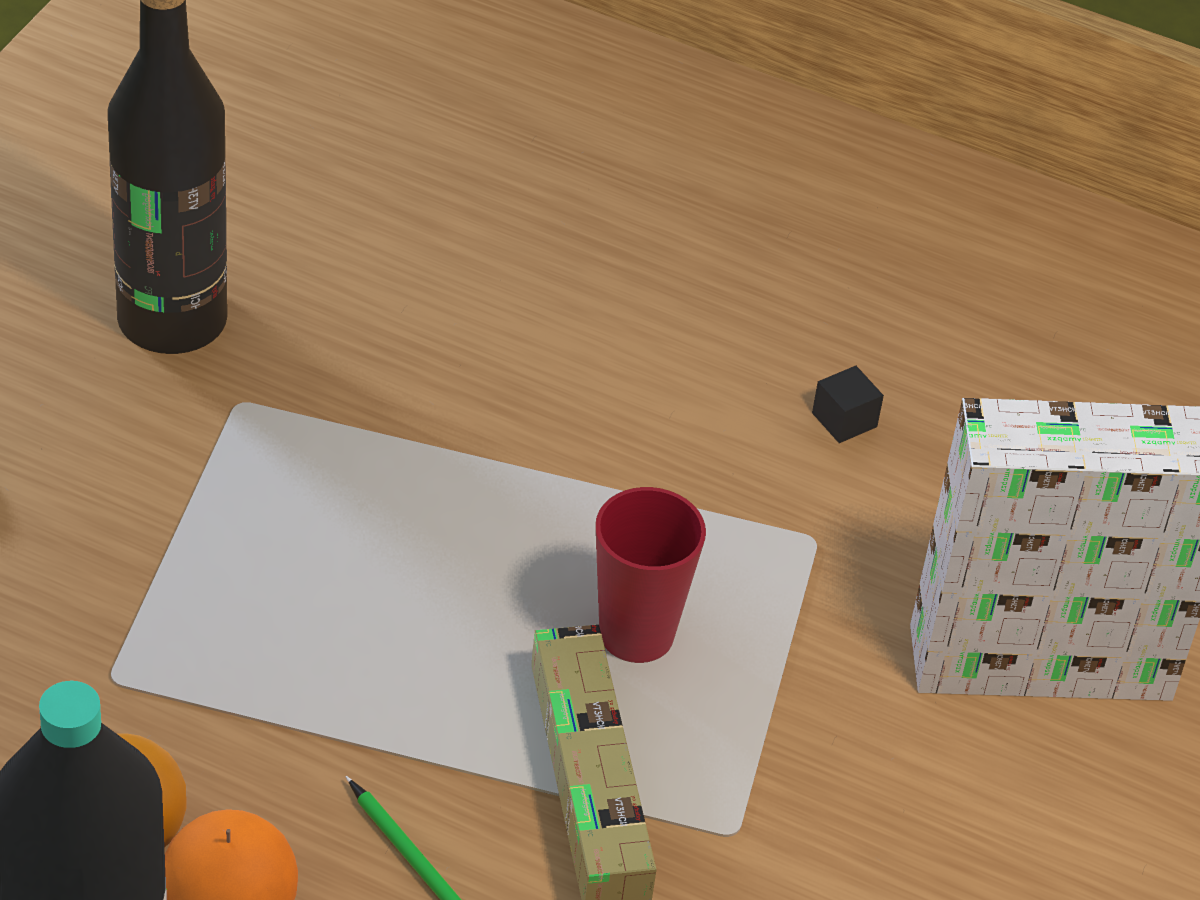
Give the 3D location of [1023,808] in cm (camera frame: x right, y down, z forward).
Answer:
(26.3, 22.2, 198.6)

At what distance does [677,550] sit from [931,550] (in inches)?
6.28

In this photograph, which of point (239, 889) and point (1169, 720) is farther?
point (1169, 720)

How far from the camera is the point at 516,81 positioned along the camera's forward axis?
95.15 inches

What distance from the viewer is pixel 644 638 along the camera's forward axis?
6.613 feet

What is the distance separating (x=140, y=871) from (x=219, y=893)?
17.4cm

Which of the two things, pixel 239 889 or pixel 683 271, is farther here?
pixel 683 271

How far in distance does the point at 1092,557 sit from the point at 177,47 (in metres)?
0.66

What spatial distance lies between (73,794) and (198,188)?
59.5cm

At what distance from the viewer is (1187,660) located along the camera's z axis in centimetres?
207.8

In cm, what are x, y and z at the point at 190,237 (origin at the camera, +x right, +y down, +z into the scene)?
(-27.1, -14.1, 212.1)

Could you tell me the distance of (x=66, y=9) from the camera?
95.82 inches

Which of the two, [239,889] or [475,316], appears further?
[475,316]

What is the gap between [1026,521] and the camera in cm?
192.2

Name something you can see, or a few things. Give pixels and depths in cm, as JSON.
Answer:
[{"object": "block", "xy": [847, 404], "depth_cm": 216.6}]

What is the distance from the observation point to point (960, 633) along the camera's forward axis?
2.00 meters

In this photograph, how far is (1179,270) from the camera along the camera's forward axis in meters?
2.33

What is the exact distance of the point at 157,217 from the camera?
82.75 inches
